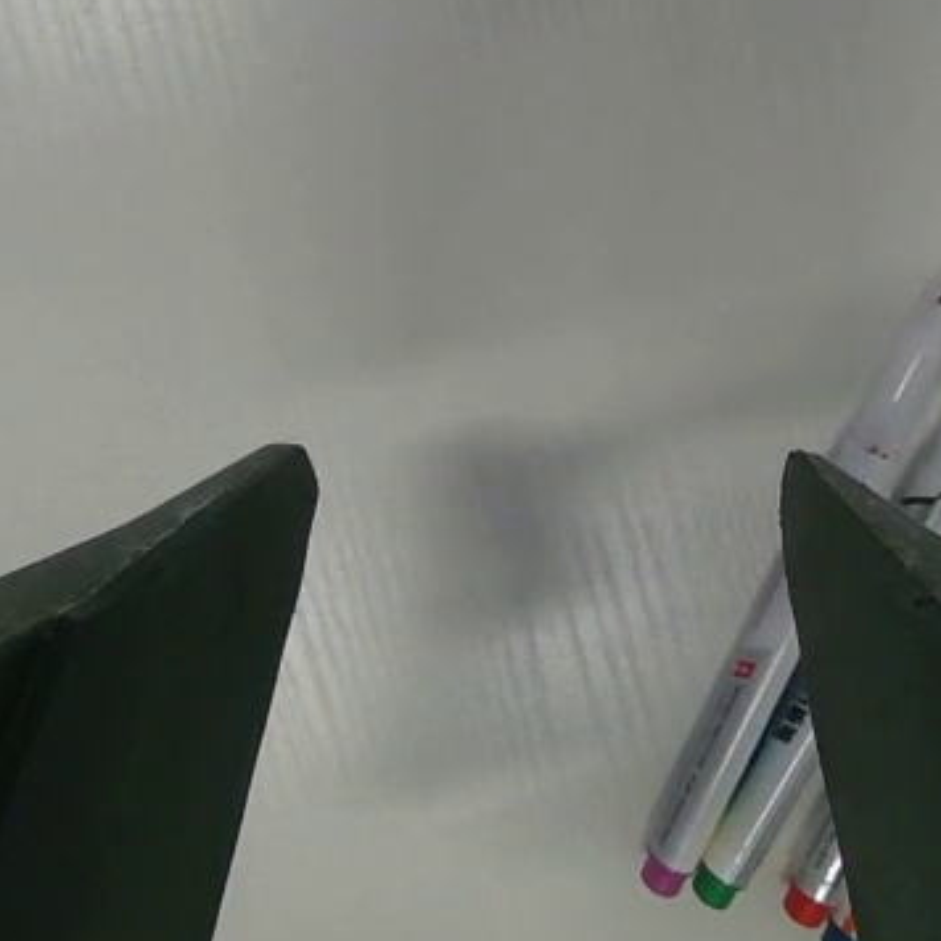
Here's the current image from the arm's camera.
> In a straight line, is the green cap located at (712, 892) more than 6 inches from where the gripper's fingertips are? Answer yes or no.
No.
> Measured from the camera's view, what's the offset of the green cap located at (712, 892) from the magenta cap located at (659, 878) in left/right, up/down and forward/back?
0.4 inches to the right, 0.2 inches down, 0.1 inches forward.
